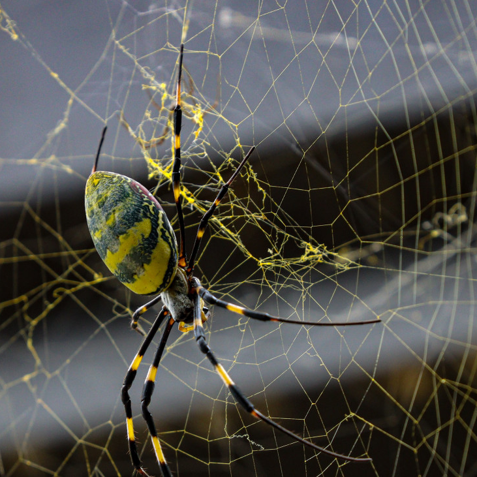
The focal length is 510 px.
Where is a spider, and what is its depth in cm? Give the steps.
Position in the image: (163, 275)
Edge pixels: (105, 129), (169, 476)
Size in pixels = √((169 - 105)² + (476 - 129)²) = 353 px
True size ≈ 5.9 cm
Distance from the camera = focal length · true size / size in pixels = 510 · 5.9 / 353 = 8.5 cm
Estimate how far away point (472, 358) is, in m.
0.128
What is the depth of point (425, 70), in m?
0.115
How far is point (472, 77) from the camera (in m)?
0.116
